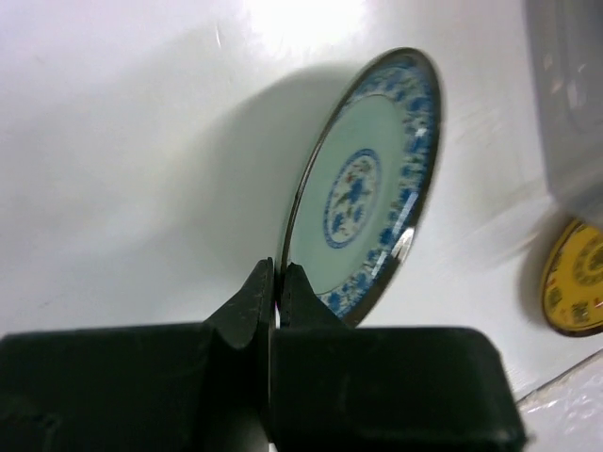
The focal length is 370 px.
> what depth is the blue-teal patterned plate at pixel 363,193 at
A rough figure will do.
The camera is 0.19 m from the blue-teal patterned plate at pixel 363,193.
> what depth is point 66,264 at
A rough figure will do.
The camera is 0.20 m from point 66,264.
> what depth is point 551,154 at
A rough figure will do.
The camera is 0.26 m from point 551,154.
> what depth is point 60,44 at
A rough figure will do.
The camera is 0.16 m from point 60,44.
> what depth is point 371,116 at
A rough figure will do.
The camera is 0.17 m from point 371,116.
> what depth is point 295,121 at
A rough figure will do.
The camera is 0.20 m from point 295,121.
